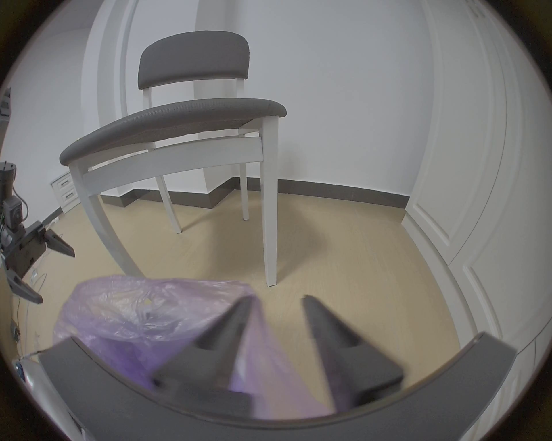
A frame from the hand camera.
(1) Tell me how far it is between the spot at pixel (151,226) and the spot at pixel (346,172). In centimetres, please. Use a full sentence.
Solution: The distance of the spot at pixel (151,226) from the spot at pixel (346,172) is about 114.0 cm.
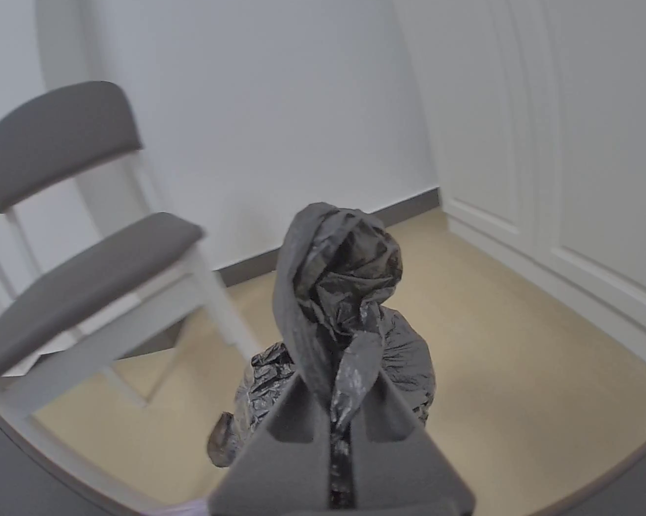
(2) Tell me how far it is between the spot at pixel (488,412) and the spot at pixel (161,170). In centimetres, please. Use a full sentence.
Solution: The distance of the spot at pixel (488,412) from the spot at pixel (161,170) is about 114.6 cm.
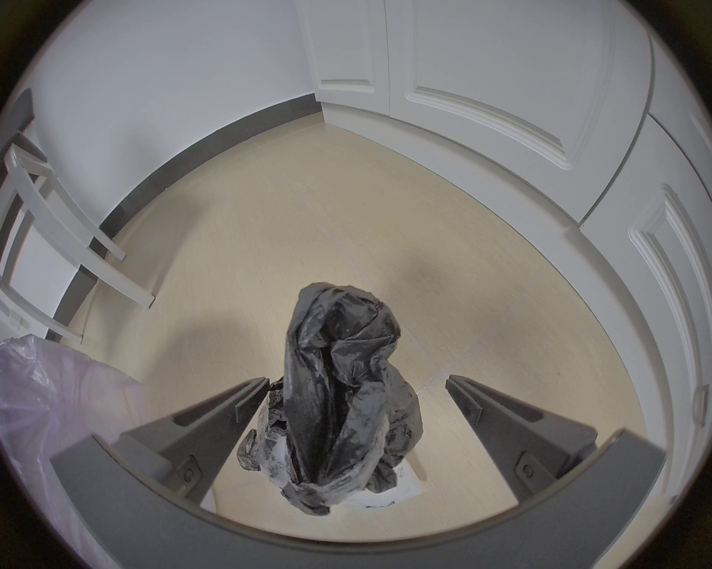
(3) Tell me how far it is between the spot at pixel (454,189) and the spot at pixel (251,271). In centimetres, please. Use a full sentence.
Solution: The distance of the spot at pixel (454,189) from the spot at pixel (251,271) is about 38.3 cm.
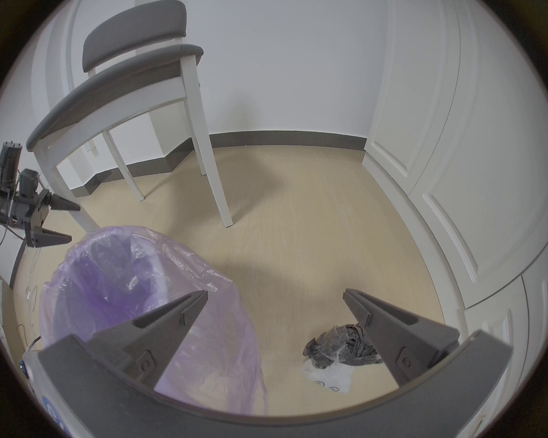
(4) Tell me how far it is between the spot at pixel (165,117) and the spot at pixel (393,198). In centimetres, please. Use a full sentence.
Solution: The distance of the spot at pixel (165,117) from the spot at pixel (393,198) is about 115.0 cm.
